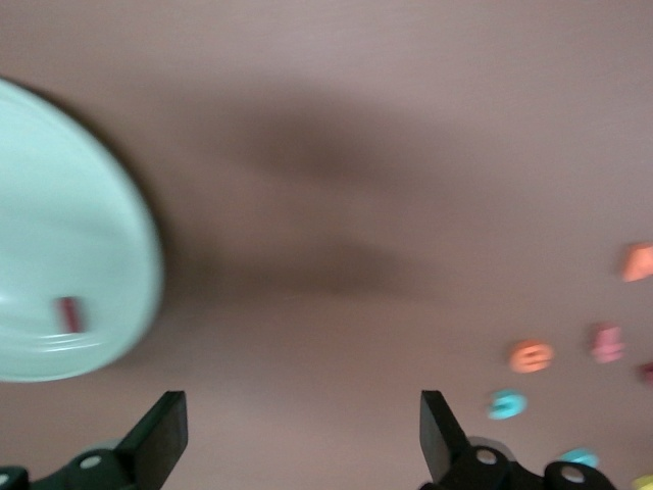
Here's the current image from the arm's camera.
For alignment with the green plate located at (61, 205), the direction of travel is left.
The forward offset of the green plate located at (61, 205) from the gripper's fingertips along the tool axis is 8 cm.
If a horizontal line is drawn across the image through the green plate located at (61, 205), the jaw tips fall below it.
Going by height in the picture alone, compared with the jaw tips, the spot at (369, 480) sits lower.
